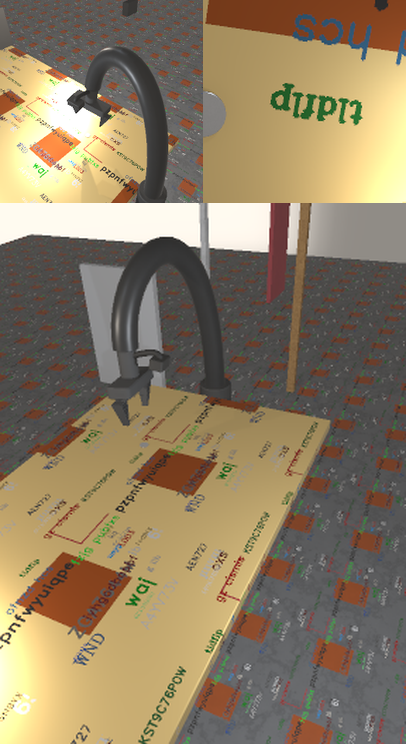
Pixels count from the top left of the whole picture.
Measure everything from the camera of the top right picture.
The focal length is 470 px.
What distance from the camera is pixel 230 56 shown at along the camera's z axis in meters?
0.205

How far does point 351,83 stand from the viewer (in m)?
0.221

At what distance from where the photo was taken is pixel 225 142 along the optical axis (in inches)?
8.43

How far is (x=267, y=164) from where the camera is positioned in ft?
0.727
